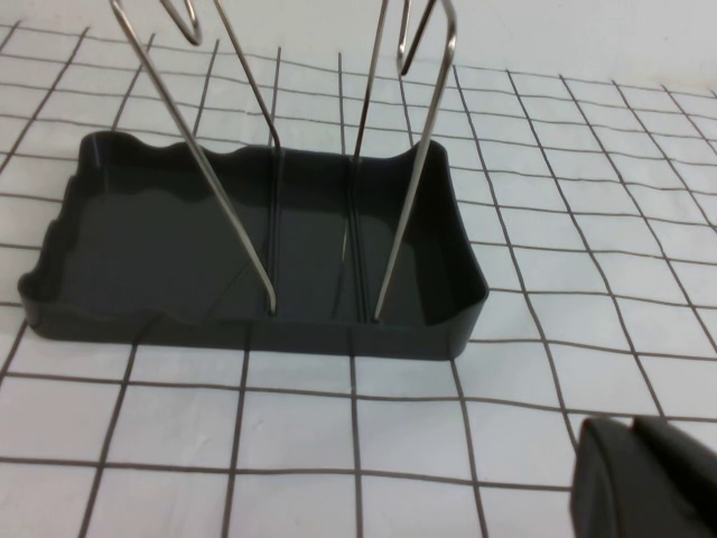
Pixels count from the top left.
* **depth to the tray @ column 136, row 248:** 0.351 m.
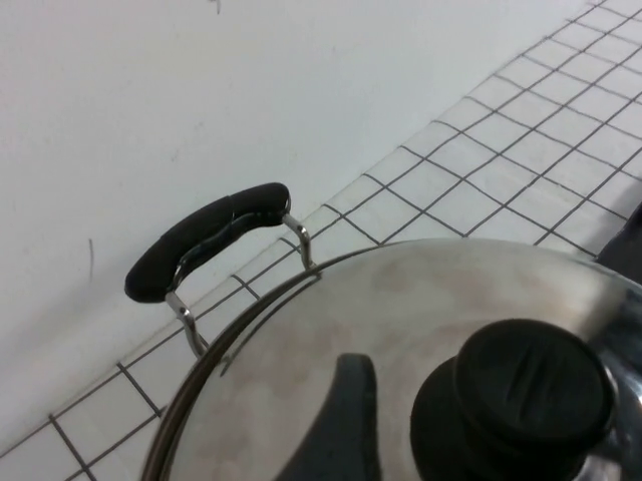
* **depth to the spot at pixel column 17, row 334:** 0.344 m.
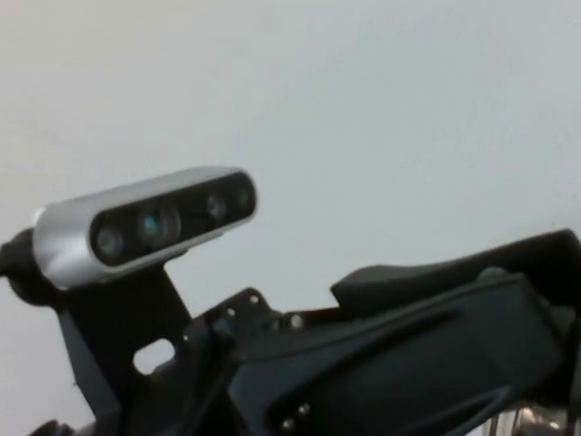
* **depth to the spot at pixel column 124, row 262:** 0.236 m.
